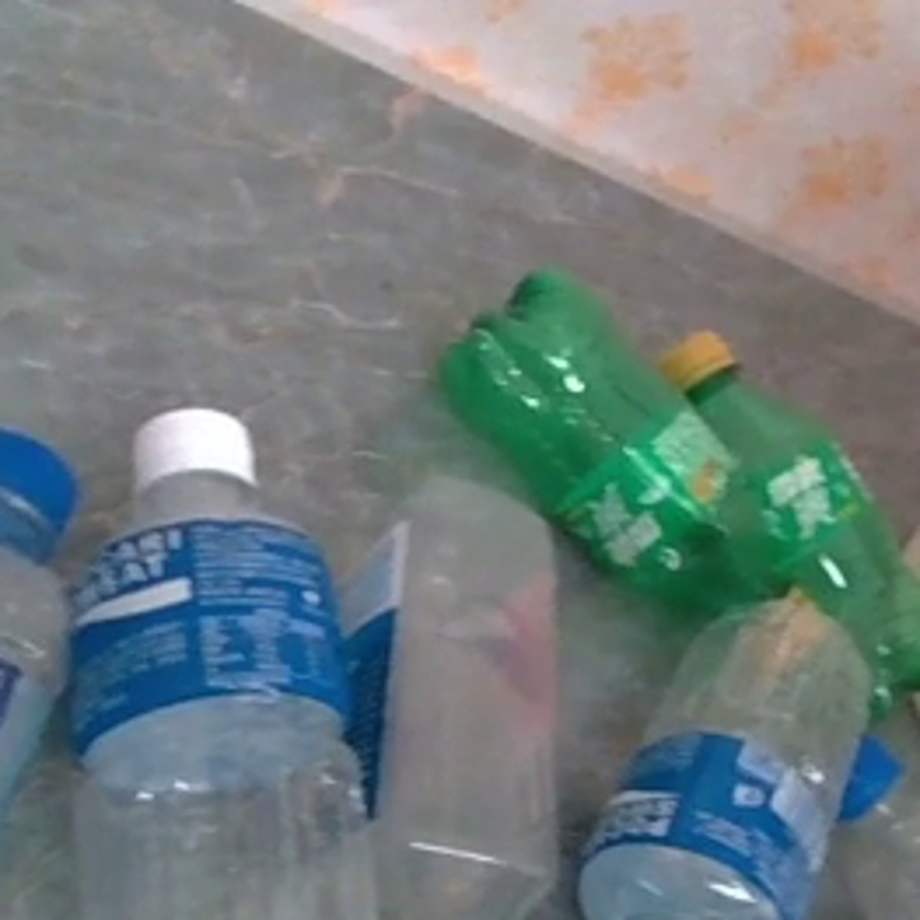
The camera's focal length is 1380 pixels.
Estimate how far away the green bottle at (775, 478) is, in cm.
51.5
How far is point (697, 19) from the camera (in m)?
0.63
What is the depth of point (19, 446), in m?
0.32
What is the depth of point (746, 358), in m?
0.64
